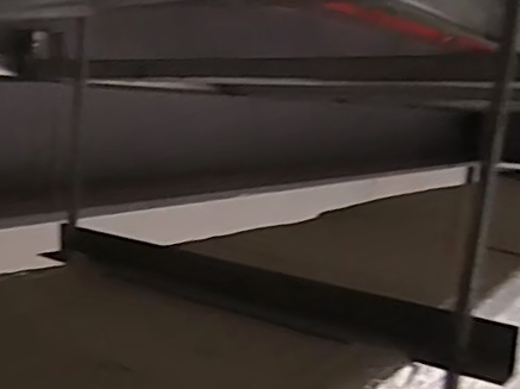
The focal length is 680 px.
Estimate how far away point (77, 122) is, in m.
0.483
